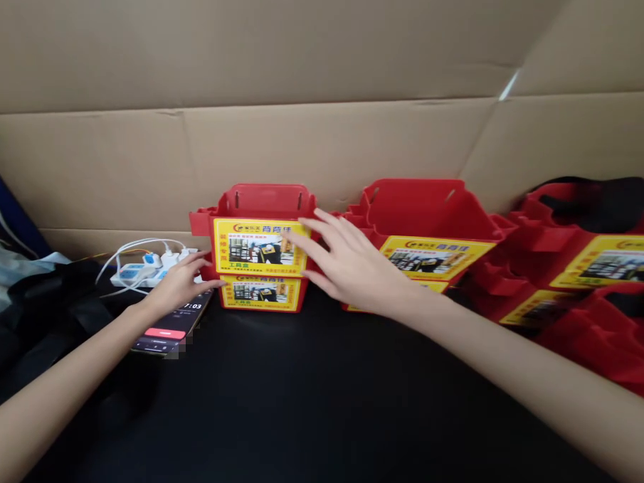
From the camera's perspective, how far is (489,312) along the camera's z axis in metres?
0.472

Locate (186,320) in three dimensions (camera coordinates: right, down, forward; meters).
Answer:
(-0.221, 0.176, 0.339)

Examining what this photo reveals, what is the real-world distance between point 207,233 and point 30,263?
0.337m

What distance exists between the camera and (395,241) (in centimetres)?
32.0

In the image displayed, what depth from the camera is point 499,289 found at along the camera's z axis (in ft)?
1.452

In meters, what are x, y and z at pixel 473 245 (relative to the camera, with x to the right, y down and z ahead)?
(0.177, 0.006, 0.340)

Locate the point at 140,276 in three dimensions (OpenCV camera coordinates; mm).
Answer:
(-354, 95, 376)

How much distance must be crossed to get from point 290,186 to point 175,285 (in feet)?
0.857

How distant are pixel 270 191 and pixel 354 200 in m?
0.145

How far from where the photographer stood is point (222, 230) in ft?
0.902

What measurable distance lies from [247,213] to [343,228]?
197 mm

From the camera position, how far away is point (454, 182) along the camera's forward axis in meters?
0.390

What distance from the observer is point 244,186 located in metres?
0.352

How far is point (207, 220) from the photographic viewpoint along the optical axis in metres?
0.278

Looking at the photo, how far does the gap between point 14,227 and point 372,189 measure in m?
0.710

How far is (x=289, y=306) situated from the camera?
1.279ft

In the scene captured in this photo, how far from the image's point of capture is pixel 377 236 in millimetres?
320
